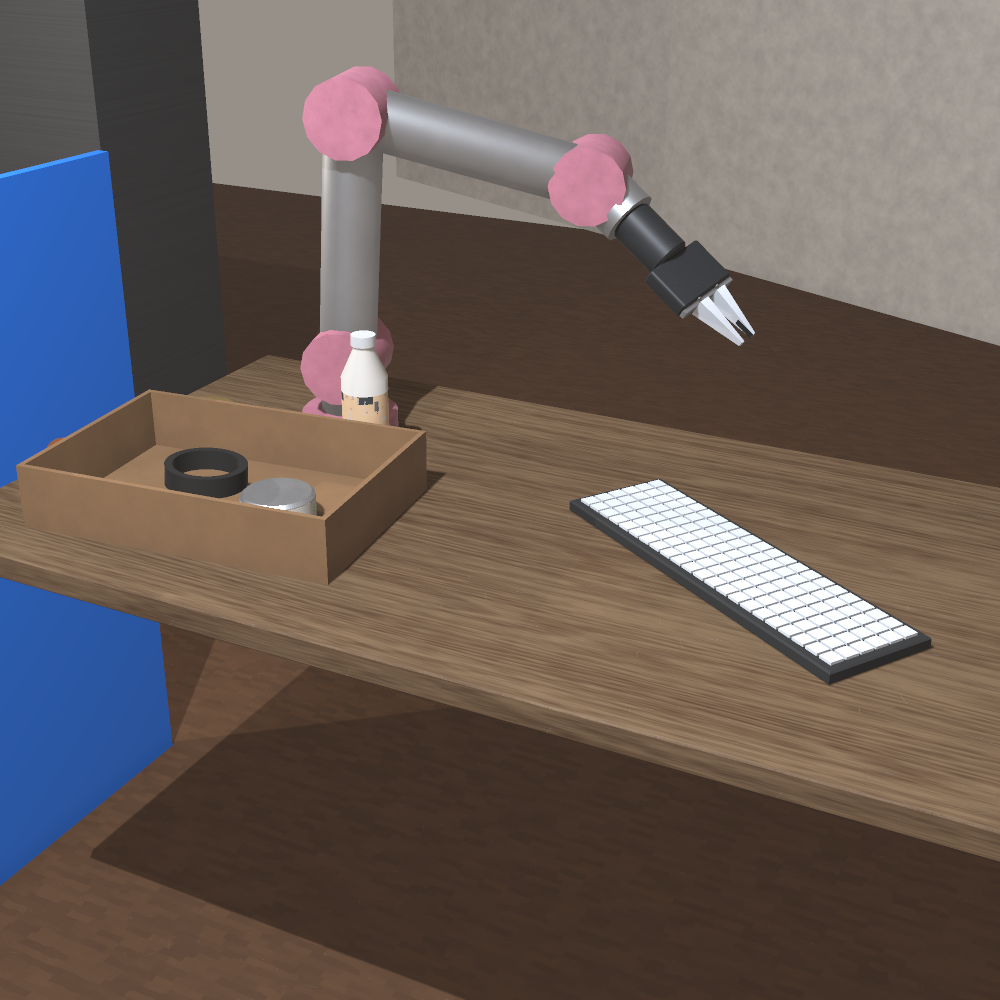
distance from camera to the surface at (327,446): 5.5 feet.
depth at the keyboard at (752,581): 4.7 feet.
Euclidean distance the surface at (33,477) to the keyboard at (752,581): 2.6 feet.
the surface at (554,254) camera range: 18.9 feet.
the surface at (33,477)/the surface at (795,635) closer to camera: The surface at (795,635).
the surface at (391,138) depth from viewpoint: 5.4 feet.
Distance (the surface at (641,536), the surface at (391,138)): 1.8 feet.
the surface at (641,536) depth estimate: 5.0 feet.
